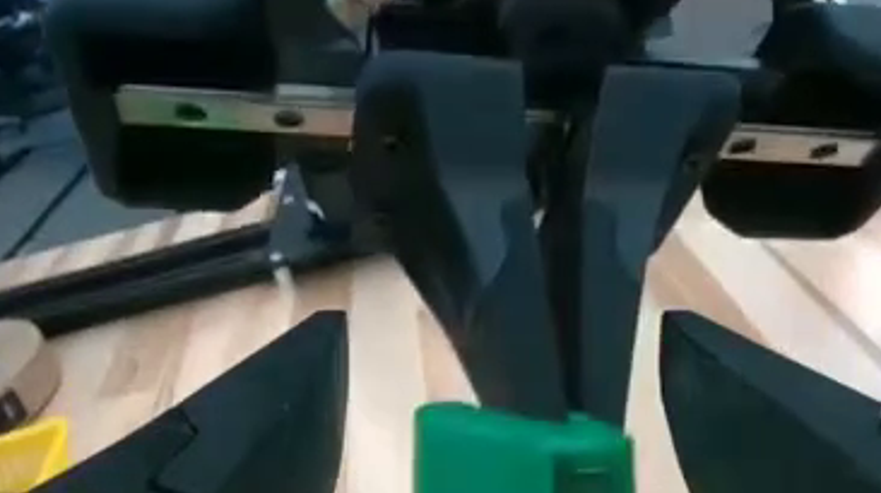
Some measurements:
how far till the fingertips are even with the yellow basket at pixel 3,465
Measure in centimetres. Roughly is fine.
22 cm

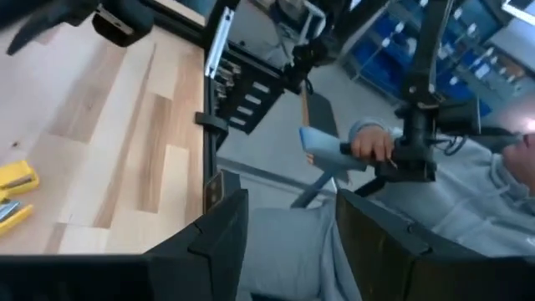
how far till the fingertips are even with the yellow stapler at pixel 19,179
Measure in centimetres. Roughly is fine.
11 cm

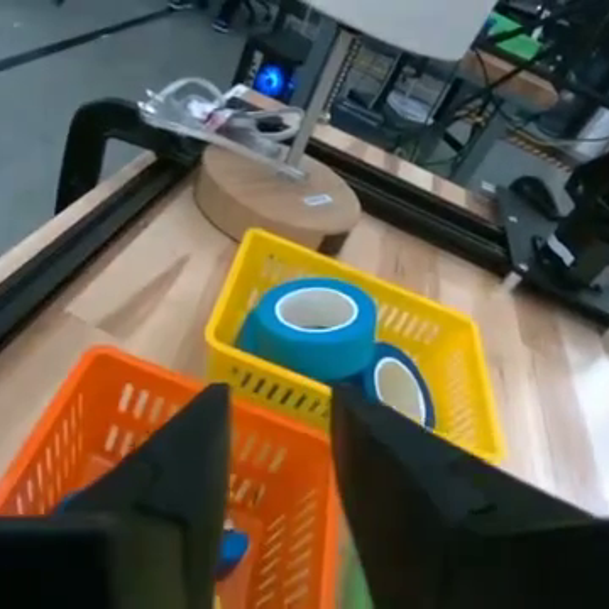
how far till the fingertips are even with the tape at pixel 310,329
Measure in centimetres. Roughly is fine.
16 cm

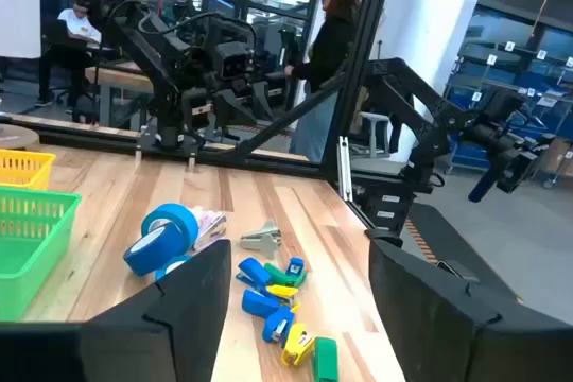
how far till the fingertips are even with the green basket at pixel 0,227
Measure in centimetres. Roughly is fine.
24 cm

